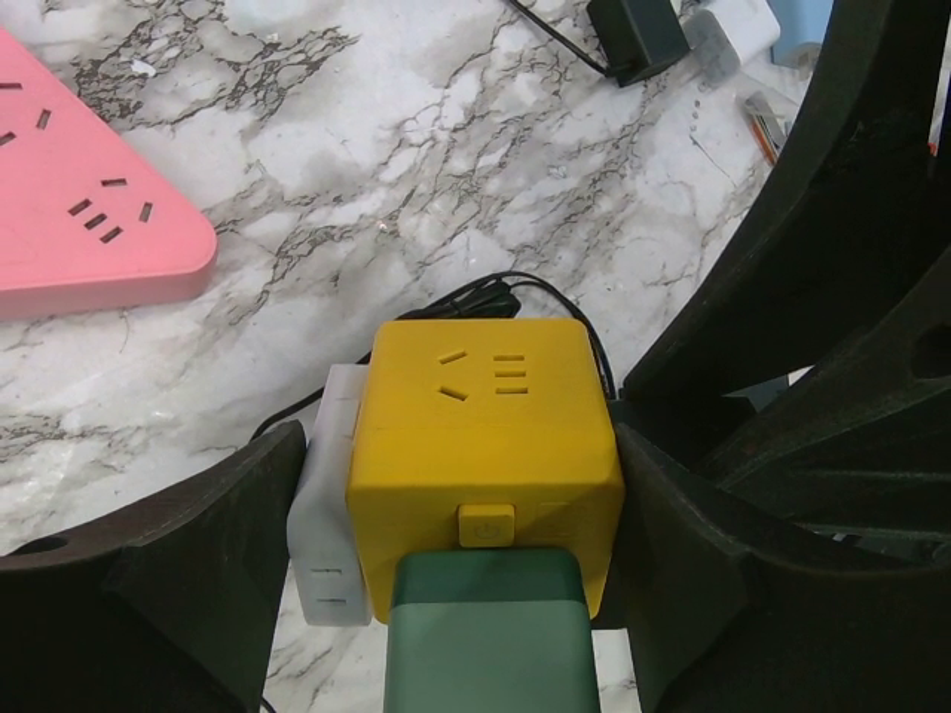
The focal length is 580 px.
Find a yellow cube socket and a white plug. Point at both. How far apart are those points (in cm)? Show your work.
Yellow cube socket: pixel (483, 446), depth: about 12.5 cm
White plug: pixel (330, 520), depth: about 12.8 cm
Gap in the image plane: about 3.8 cm
Depth gap = 12.8 - 12.5 = 0.3 cm
Total distance = sqrt(gap in the image plane^2 + depth gap^2) = sqrt(3.8^2 + 0.3^2) = 3.8 cm
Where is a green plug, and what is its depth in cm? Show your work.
Position in the image: (491, 632)
Edges: (388, 630), (590, 630)
Size in pixels = 590 - 388 = 202 px
True size: about 4.0 cm
Depth = focal length * true size / size in pixels = 580 * 4.0 / 202 = 11.5 cm
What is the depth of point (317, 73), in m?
0.261
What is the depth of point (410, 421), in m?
0.131
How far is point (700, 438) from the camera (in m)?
0.156
